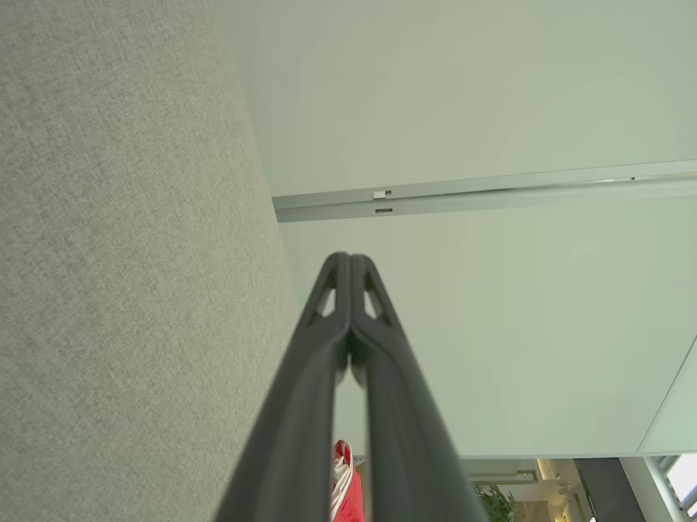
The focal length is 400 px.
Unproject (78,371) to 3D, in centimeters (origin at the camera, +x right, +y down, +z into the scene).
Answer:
(-11.4, 4.7, 16.5)

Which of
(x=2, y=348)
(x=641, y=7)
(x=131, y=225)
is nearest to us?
(x=2, y=348)

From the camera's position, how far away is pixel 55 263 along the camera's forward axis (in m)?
0.154

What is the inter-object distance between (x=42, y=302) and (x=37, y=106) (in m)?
0.077

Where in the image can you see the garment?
(349, 504)

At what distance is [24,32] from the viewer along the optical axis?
0.140 meters

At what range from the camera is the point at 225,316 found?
0.298m

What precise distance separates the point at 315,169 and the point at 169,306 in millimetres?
566

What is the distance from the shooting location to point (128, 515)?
19.2 centimetres

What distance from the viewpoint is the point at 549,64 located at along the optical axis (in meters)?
0.643

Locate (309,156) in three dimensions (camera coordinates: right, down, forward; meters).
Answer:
(-0.073, -0.198, 0.742)

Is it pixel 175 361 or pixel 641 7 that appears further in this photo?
pixel 641 7

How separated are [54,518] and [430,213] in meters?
0.732

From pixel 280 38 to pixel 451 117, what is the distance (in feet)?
1.048

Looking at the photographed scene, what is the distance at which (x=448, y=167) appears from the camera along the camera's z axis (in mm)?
742

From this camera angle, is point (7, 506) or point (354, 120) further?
point (354, 120)

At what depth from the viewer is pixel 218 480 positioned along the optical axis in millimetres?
276

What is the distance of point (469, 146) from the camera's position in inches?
28.37
